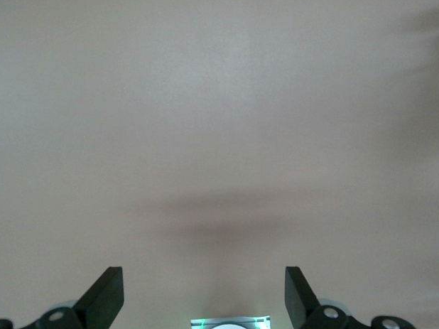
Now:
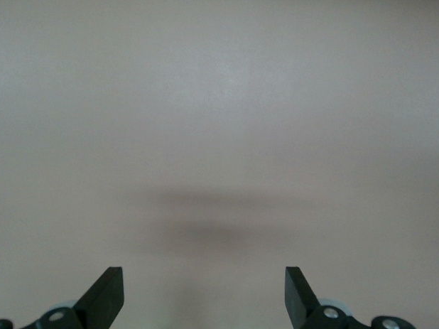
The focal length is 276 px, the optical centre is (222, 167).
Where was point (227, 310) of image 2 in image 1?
[265, 280]
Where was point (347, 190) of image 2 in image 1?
[365, 136]
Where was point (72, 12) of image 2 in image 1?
[53, 5]
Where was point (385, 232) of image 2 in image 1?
[412, 171]
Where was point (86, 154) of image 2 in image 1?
[95, 149]
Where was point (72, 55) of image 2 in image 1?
[61, 50]
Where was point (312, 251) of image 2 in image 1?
[341, 205]
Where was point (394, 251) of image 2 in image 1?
[424, 190]
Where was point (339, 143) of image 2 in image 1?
[350, 88]
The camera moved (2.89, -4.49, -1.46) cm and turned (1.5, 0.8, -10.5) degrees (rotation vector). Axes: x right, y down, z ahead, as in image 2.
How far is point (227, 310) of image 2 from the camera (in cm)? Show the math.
Match in image 1: (265, 280)
Lens distortion: small
Corrected for the turn = (265, 280) rotated by (-1.5, -0.8, 10.5) degrees = (239, 294)
Disparity in y = 294 − 310 = -16 px
Pixels from centre = 294 − 167 = 127 px
Depth = (focal length × move down − pixels from centre × move ahead) / disparity = (276 × (-4.49) − 127 × (-1.46)) / (-16) = (-1239.24 − (-185.42)) / (-16) = -1053.82 / (-16) = 65.9 cm
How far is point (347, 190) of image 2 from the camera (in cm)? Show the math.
Match in image 1: (365, 136)
Lens distortion: small
Corrected for the turn = (365, 136) rotated by (-1.5, -0.8, 10.5) degrees = (363, 169)
Disparity in y = 169 − 190 = -21 px
Pixels from centre = 169 − 167 = 2 px
Depth = (focal length × move down − pixels from centre × move ahead) / disparity = (276 × (-4.49) − 2 × (-1.46)) / (-21) = (-1239.24 − (-2.92)) / (-21) = -1236.32 / (-21) = 58.9 cm
